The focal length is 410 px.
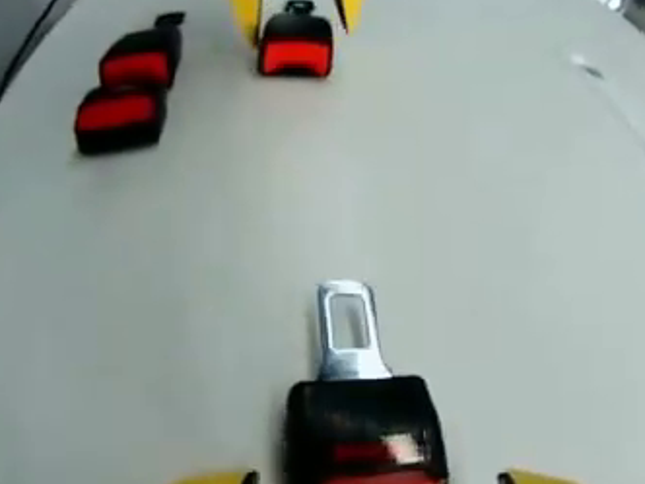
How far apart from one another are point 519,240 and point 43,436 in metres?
0.246

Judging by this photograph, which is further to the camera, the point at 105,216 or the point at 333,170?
the point at 333,170

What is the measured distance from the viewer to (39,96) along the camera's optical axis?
0.251 metres

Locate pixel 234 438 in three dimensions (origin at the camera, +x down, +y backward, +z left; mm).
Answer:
(69, -133, 33)

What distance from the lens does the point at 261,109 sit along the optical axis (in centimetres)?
24.6

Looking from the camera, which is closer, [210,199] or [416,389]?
[416,389]

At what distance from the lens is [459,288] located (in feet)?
0.596

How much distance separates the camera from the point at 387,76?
0.289m

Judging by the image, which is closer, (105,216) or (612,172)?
(105,216)

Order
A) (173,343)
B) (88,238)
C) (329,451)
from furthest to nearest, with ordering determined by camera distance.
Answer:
1. (88,238)
2. (173,343)
3. (329,451)

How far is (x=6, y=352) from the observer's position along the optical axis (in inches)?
5.46

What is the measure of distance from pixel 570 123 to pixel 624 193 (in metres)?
0.081

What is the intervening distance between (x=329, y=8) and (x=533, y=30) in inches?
11.19

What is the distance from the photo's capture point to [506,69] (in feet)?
1.111

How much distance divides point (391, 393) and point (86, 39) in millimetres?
391

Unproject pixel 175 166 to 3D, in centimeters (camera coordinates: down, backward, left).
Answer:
(-4.2, -21.0, 7.9)

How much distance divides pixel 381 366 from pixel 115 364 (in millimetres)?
105

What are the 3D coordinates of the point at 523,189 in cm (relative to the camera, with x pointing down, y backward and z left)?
(-3.5, -23.2, -12.3)

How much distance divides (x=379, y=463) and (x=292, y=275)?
0.301 feet

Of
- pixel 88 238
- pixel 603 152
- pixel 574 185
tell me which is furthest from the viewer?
pixel 603 152

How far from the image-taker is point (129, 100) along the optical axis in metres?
0.198

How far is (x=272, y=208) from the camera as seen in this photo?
19.8 centimetres

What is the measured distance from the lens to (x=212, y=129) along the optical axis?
231mm
